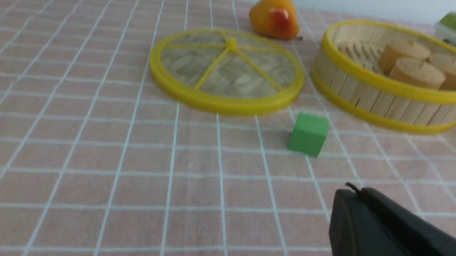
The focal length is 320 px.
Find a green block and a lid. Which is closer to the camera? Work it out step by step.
Green block: pixel (311, 127), depth ≈ 34.4 cm
Lid: pixel (223, 70), depth ≈ 41.9 cm
Comparison: 34.4 < 41.9
Closer to the camera: green block
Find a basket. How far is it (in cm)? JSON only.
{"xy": [406, 107], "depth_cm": 39.4}
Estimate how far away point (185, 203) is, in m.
0.286
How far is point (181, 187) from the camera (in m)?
0.299
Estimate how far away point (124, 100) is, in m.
0.388
